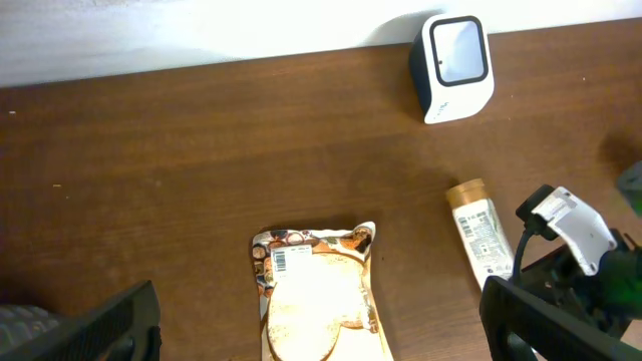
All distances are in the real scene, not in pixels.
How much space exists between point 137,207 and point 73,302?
0.421 feet

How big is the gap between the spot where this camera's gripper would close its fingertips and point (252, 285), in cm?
32.9

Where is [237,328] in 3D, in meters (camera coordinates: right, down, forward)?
(-0.101, 0.174, 0.385)

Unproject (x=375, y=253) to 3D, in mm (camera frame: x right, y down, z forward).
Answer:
(69, 92, 420)

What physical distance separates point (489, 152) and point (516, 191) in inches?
2.56

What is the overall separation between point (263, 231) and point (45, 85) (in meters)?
0.37

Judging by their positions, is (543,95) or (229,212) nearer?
(229,212)

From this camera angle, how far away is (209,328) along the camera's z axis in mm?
382

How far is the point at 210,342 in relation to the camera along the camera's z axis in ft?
1.24

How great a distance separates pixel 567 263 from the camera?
1.004 feet

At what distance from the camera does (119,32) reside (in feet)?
1.30

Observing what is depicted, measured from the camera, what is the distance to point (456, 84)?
1.377 ft

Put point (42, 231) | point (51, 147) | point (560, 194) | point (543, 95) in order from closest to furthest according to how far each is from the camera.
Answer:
point (560, 194), point (42, 231), point (51, 147), point (543, 95)

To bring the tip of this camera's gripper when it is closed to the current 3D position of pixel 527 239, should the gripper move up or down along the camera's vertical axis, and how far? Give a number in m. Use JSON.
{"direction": "down", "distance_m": 0.023}

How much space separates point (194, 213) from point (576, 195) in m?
0.53

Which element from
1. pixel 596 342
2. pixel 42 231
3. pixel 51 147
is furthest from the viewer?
pixel 51 147

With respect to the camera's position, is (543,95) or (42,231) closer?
(42,231)

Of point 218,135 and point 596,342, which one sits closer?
point 596,342

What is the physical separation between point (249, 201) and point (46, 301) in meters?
0.26

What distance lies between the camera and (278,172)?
441 millimetres

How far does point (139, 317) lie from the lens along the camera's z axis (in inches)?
3.38

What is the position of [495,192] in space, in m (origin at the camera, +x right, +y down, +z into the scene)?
(0.242, 0.015, 0.455)

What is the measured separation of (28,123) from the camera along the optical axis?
435 millimetres

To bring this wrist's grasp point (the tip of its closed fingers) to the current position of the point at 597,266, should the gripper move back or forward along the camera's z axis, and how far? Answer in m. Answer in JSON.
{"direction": "forward", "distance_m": 0.192}

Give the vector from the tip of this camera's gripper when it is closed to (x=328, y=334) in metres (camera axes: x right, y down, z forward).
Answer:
(0.008, 0.141, 0.275)

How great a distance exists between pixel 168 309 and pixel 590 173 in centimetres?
60.7

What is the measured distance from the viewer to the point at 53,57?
41.7 cm
